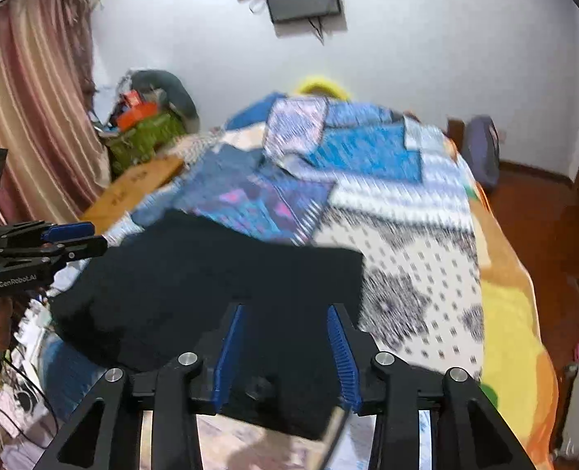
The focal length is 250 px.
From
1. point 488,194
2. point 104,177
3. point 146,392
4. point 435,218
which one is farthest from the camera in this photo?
point 104,177

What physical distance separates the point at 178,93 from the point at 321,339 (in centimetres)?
178.7

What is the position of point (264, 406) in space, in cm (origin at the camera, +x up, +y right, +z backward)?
(-12.0, -1.7, -14.8)

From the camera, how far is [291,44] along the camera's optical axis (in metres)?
1.186

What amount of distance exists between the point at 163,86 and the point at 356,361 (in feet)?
6.073

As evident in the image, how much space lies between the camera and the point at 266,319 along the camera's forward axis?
0.699 feet

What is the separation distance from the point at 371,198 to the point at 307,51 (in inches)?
51.66

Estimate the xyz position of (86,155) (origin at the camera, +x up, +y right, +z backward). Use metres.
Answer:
(0.572, -1.383, -1.267)

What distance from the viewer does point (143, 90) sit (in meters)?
1.293

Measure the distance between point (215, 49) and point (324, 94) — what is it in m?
0.766

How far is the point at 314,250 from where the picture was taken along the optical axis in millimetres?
282

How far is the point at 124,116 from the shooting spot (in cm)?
121.7

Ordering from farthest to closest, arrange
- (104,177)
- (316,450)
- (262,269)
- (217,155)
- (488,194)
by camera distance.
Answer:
(104,177)
(488,194)
(217,155)
(262,269)
(316,450)

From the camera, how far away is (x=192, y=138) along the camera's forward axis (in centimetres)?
109.2

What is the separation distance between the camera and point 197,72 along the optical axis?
1388 millimetres

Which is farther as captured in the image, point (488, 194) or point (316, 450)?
point (488, 194)

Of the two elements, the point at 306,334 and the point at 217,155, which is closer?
the point at 306,334

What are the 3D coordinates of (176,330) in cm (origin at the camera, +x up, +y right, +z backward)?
(-8.6, -10.2, -20.1)

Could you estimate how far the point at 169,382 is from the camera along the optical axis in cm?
6.0

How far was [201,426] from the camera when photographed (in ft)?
0.435

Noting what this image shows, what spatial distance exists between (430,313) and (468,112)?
1.601 metres

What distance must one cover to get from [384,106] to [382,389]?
1.613 meters

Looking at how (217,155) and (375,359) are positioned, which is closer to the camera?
(375,359)
